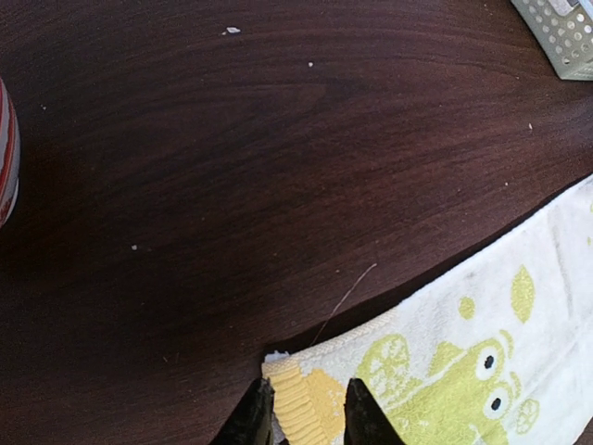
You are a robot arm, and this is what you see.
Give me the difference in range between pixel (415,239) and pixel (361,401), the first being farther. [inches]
3.7 inches.
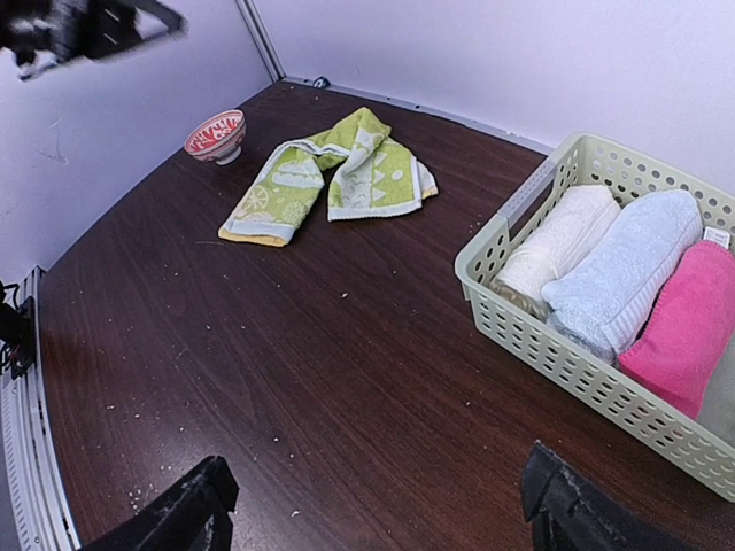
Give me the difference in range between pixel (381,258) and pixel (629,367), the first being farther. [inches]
7.8 inches.
